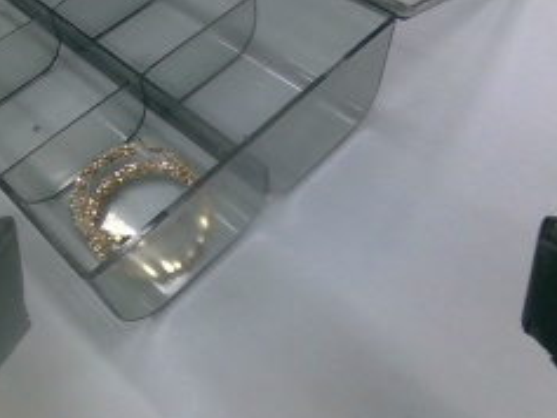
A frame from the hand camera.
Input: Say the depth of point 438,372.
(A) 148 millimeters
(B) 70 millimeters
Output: A
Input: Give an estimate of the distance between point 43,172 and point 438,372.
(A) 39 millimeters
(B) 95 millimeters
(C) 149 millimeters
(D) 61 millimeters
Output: C
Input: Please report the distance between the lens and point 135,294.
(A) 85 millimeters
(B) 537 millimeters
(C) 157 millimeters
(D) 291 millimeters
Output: C
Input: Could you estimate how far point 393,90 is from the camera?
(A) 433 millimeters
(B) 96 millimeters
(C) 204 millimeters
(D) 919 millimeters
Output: C
